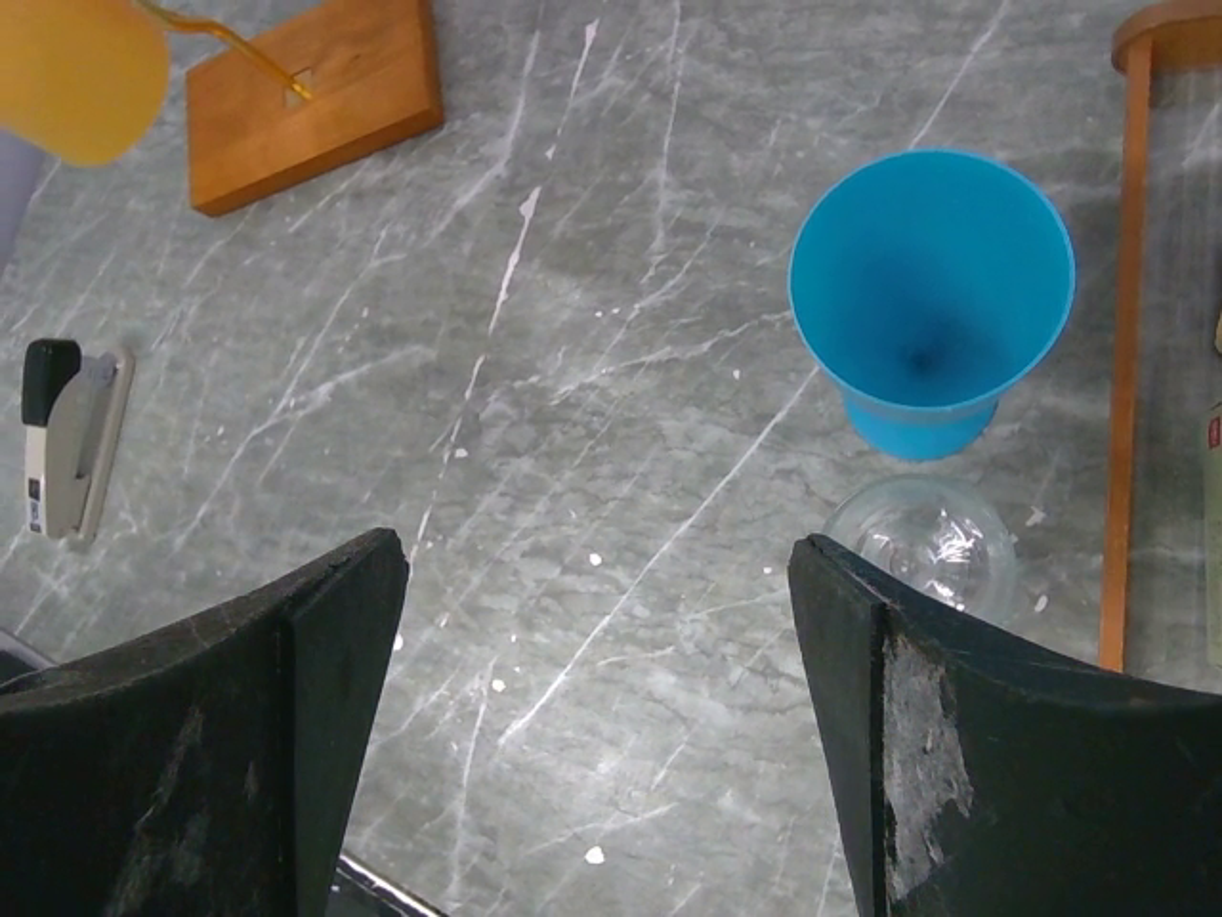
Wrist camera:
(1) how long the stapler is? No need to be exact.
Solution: 14 cm
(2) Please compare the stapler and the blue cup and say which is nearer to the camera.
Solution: the blue cup
